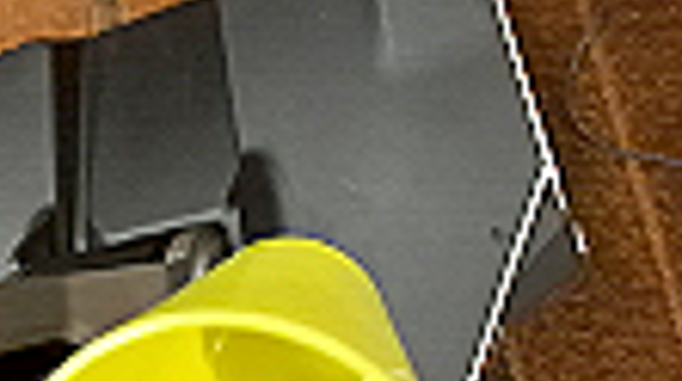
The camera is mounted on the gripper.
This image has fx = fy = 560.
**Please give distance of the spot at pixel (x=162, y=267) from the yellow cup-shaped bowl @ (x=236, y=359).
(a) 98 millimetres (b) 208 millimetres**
b

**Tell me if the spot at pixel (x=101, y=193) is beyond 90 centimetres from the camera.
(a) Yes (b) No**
b

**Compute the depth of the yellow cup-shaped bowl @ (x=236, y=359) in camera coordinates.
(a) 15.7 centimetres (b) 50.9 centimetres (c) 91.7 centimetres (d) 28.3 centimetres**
a

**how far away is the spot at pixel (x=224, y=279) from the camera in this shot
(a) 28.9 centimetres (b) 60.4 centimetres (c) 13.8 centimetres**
c

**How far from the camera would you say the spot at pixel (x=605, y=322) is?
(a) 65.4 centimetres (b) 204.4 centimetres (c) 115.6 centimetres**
a

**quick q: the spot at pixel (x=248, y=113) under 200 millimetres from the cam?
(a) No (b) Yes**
a

